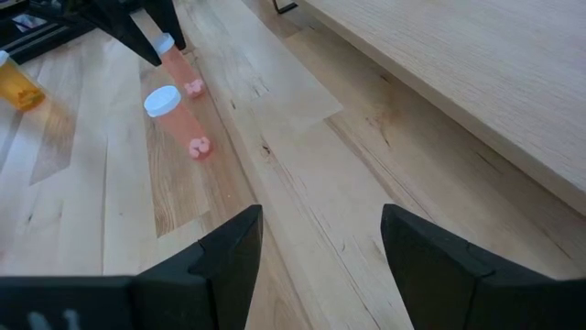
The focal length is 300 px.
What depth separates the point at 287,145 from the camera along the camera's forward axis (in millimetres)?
241

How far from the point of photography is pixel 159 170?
0.265 metres

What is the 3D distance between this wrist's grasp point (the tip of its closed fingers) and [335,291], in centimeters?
7.4

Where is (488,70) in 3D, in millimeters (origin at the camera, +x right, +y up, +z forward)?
(109, 54, 168)

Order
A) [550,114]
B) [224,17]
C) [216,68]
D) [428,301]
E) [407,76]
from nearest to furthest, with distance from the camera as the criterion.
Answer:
[428,301] → [550,114] → [407,76] → [216,68] → [224,17]

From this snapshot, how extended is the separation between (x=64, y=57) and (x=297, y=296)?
61.6 cm

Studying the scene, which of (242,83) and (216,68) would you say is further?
(216,68)

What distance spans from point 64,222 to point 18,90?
285mm

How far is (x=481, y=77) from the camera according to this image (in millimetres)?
167

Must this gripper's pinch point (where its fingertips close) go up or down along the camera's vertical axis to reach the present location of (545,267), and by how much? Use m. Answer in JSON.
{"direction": "down", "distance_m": 0.031}

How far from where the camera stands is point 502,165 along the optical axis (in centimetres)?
18.0

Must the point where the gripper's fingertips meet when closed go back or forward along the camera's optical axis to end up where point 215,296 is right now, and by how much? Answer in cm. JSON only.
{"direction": "back", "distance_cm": 4.7}

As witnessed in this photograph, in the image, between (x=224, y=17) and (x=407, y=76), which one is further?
(x=224, y=17)

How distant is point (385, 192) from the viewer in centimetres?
19.0

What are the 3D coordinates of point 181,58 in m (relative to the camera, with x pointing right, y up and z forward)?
(-0.116, 0.107, 0.296)

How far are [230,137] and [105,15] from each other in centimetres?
14.6

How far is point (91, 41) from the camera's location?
1.782 ft

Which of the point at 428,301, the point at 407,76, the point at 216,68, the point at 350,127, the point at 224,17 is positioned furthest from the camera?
the point at 224,17

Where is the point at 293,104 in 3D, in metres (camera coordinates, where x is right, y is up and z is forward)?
(-0.003, 0.055, 0.270)

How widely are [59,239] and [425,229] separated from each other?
0.950ft

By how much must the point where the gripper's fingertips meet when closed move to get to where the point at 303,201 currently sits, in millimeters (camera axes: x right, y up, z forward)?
(-6, -6, 95)

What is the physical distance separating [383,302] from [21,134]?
18.93 inches

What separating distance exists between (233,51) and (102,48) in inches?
11.66

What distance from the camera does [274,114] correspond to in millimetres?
270

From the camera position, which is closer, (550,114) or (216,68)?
(550,114)

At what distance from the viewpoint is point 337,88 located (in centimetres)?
26.8

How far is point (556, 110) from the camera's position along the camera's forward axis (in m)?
0.142
